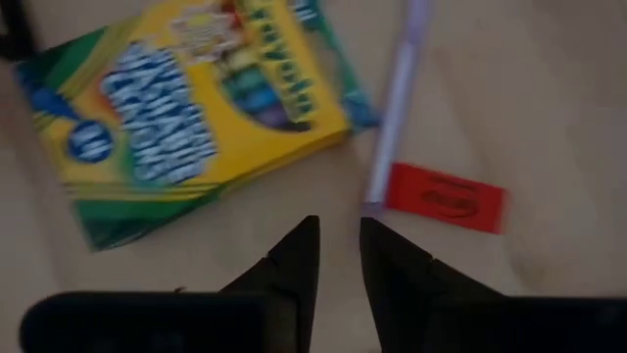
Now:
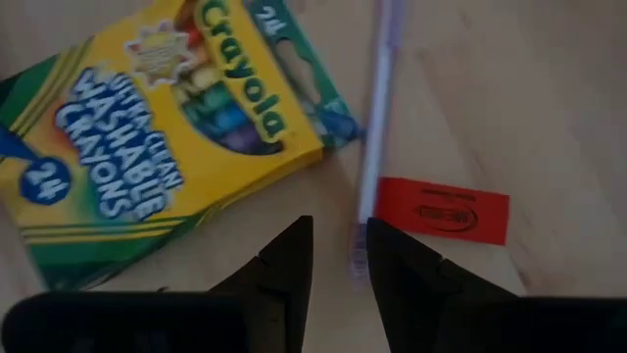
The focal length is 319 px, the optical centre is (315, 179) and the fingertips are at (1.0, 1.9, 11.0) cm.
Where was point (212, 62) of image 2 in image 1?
[248, 45]
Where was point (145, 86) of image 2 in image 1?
[186, 62]
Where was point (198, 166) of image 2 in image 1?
[231, 138]
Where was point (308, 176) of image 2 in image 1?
[327, 156]
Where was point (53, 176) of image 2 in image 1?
[96, 137]
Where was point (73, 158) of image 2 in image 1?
[116, 123]
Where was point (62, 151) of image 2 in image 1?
[105, 116]
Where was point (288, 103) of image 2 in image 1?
[319, 86]
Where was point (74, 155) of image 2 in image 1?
[117, 120]
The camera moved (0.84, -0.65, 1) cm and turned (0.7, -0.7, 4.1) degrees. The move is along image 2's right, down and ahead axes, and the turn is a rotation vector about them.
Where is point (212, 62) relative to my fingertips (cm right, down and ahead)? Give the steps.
In image 1: (248, 45)
Lens distortion: small
With the camera's turn undone = (248, 45) rotated by (-0.7, 0.7, -4.1) degrees = (243, 55)
Parallax in x = 243 - 212 = 31 px
Pixels from centre = 243 - 315 = -72 px
Depth = (focal length * move right - pixels from centre * move ahead) / parallax = (319 * 0.84 - (-72) * 1) / 31 = (267.96 - (-72)) / 31 = 339.96 / 31 = 11.0 cm
Right of the camera = (x - centre x) * depth / focal length = (212 - 315) * 11.0 / 319 = -3.6 cm
Down from the camera = (y - centre y) * depth / focal length = (62 - 179) * 11.0 / 319 = -4.0 cm
From the fingertips = (right, down, depth) - fingertips = (-3.6, -4.0, 11.0) - (1.0, 1.9, 11.0) = (-4.6, -5.9, 0.0) cm
Between the fingers? no
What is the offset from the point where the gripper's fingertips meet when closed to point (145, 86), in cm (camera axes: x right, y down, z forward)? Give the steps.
In image 1: (186, 62)
Lens distortion: small
With the camera's turn undone = (186, 62) rotated by (-0.7, 0.7, -4.1) degrees = (183, 76)
Parallax in x = 183 - 145 = 38 px
Pixels from centre = 183 - 315 = -132 px
Depth = (focal length * move right - pixels from centre * move ahead) / parallax = (319 * 0.84 - (-132) * 1) / 38 = (267.96 - (-132)) / 38 = 399.96 / 38 = 10.5 cm
Right of the camera = (x - centre x) * depth / focal length = (145 - 315) * 10.5 / 319 = -5.6 cm
Down from the camera = (y - centre y) * depth / focal length = (86 - 179) * 10.5 / 319 = -3.1 cm
From the fingertips = (right, down, depth) - fingertips = (-5.6, -3.1, 10.5) - (1.0, 1.9, 11.0) = (-6.6, -5.0, -0.5) cm
Between the fingers? no
